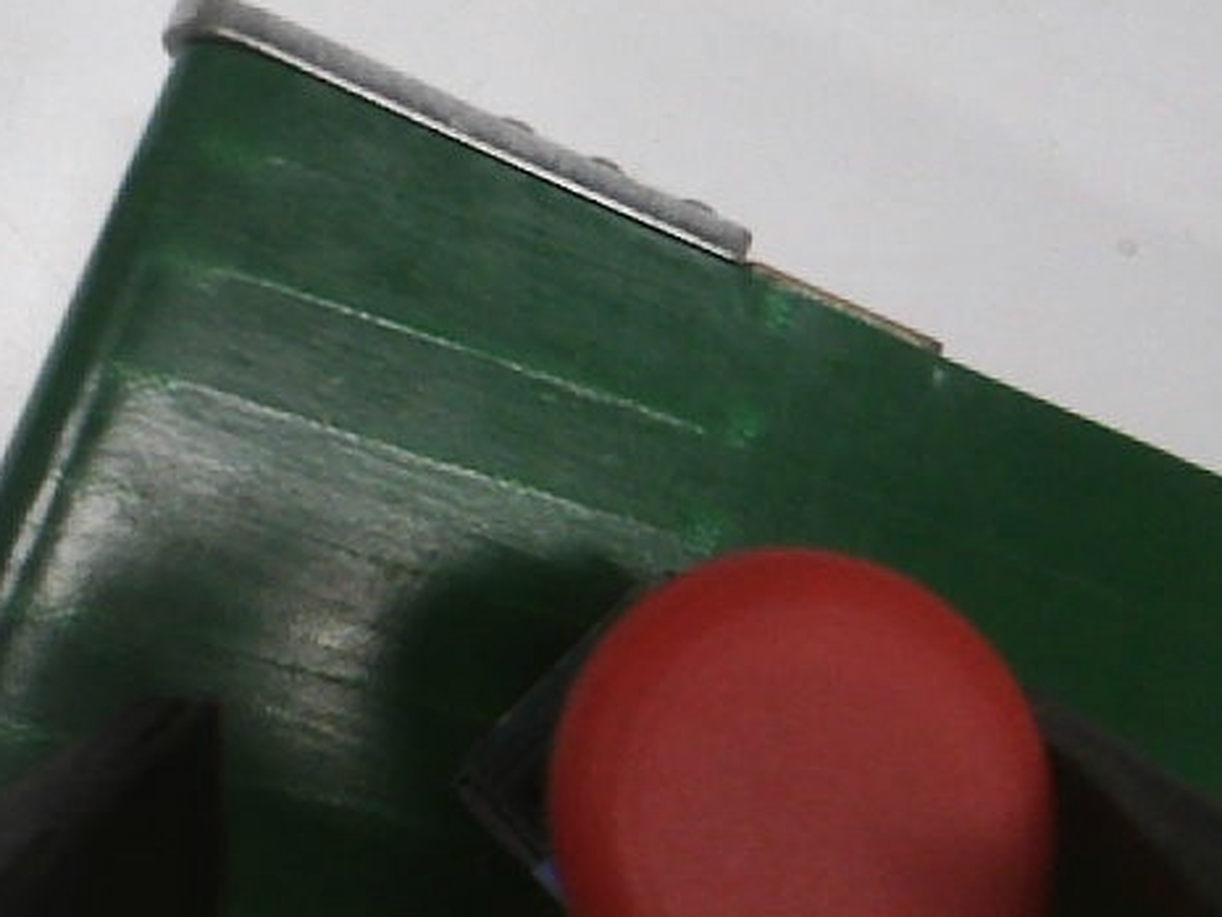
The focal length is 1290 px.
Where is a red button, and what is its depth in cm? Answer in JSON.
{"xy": [805, 800], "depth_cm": 10.1}
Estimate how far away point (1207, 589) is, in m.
0.191
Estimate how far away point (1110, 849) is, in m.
0.093
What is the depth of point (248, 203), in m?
0.162
